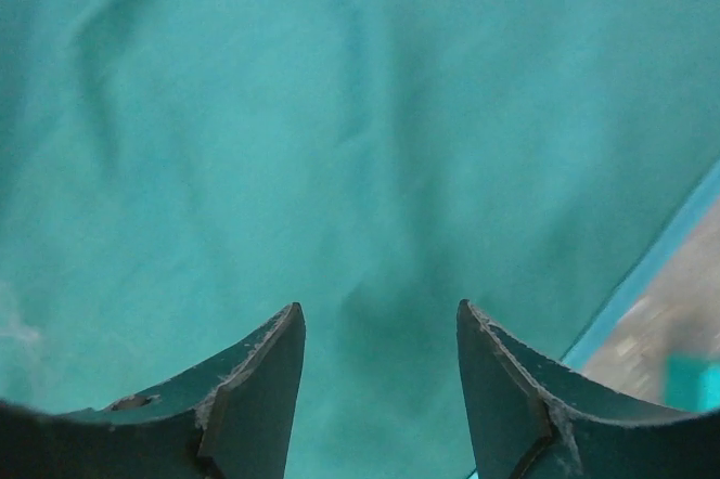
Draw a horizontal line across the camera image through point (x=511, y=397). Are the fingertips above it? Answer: Yes.
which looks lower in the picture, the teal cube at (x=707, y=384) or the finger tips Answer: The teal cube at (x=707, y=384).
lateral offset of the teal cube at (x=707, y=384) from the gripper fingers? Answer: 10 cm right.
